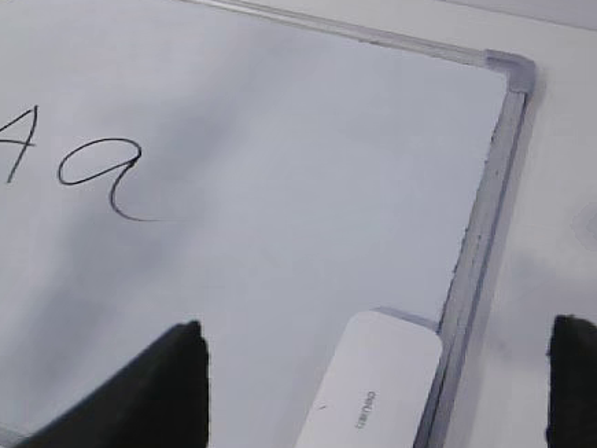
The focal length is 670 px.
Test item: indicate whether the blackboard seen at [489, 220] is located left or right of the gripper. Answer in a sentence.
In the photo, the blackboard seen at [489, 220] is found to the right of the gripper.
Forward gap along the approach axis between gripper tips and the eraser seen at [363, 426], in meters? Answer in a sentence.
Along the gripper's pointing direction, the eraser seen at [363, 426] lies ahead of the fingertips by 0.199 m.
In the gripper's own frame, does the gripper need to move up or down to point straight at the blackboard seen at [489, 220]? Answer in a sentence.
To aim directly at the blackboard seen at [489, 220], the end effector must shift, in its own frame, down.
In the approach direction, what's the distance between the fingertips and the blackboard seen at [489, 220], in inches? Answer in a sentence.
Along where the gripper points, the separation between its tips and the blackboard seen at [489, 220] is 14.2 in.
